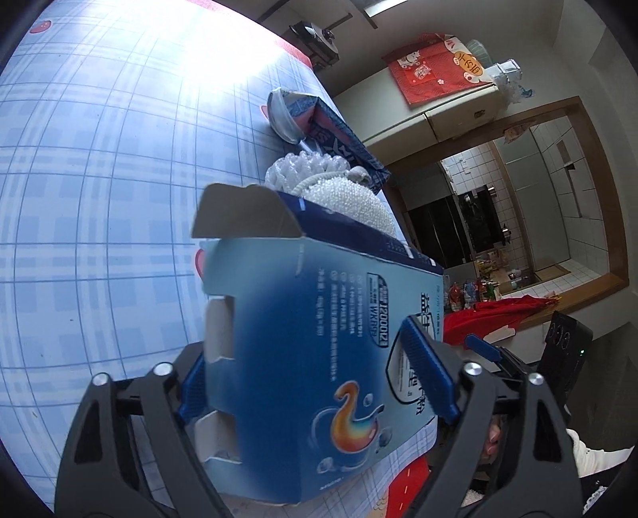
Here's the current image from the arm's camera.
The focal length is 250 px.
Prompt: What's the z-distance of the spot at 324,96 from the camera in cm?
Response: 30.5

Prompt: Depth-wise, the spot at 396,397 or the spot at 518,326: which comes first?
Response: spot at 396,397

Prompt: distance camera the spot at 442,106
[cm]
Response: 105.7

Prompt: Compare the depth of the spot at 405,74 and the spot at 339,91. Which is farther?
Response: spot at 339,91

